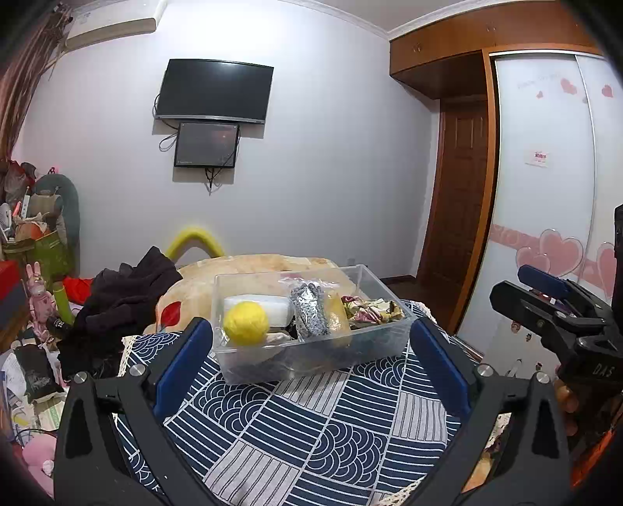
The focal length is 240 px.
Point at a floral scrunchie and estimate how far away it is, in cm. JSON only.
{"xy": [372, 311], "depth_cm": 28.0}
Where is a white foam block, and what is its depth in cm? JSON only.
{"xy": [273, 306], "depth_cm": 24.9}
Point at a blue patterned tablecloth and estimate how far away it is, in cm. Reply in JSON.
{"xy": [312, 436], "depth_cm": 19.5}
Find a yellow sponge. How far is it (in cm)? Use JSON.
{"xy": [337, 313], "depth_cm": 27.5}
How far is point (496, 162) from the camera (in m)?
0.977
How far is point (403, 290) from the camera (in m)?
2.217
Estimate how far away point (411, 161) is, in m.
1.972
